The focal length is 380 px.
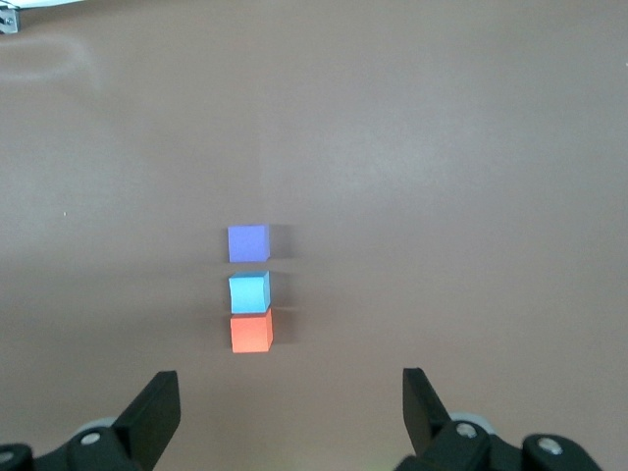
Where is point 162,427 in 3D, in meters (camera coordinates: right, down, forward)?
(-0.056, 0.070, 0.138)

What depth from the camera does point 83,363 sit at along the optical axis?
735mm

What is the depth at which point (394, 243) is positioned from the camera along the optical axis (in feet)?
2.257

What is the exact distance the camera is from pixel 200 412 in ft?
2.424

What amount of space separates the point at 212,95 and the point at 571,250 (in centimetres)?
70.0

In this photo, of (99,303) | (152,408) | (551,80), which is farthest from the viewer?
(99,303)

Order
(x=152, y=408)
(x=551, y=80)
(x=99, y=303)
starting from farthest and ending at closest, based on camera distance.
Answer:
(x=99, y=303)
(x=551, y=80)
(x=152, y=408)

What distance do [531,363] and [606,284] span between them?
0.198 m

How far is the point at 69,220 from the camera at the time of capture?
703 millimetres

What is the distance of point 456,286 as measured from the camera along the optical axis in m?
0.693

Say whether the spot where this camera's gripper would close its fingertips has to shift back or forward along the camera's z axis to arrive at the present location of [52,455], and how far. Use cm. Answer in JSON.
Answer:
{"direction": "back", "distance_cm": 5.5}

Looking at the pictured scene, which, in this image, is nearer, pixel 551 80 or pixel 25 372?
pixel 551 80

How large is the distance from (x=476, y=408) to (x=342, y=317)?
311mm

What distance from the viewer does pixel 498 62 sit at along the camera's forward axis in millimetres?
646

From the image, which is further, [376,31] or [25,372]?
[25,372]

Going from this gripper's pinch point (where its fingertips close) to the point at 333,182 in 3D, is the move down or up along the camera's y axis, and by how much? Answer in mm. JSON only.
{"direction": "up", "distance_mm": 158}

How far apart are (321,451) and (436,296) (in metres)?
0.378

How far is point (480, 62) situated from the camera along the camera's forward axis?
0.647 meters

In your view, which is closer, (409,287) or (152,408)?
(152,408)

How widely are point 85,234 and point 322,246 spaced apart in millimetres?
443

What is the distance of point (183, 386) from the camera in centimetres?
73.3

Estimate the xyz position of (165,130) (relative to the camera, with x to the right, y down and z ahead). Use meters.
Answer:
(-0.272, -0.191, 0.679)

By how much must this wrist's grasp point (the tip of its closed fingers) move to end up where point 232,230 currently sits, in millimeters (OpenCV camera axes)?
(-129, -71, 467)

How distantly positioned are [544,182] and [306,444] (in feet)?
2.164

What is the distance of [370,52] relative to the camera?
652 mm

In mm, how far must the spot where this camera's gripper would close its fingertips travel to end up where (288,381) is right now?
603

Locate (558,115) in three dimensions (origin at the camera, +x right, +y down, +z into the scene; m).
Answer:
(0.420, -0.211, 0.652)
